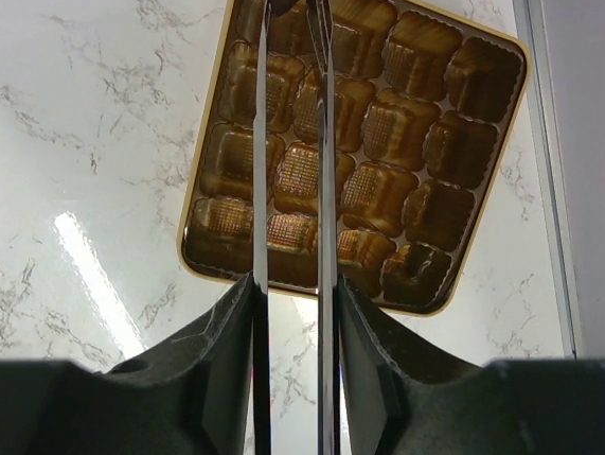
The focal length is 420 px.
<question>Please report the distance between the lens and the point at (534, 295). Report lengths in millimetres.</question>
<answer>~362 millimetres</answer>
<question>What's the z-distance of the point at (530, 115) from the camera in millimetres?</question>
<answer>~332 millimetres</answer>
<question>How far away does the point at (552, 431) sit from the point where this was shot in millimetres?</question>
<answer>~31 millimetres</answer>
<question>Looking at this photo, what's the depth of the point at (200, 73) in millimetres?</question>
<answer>~265 millimetres</answer>
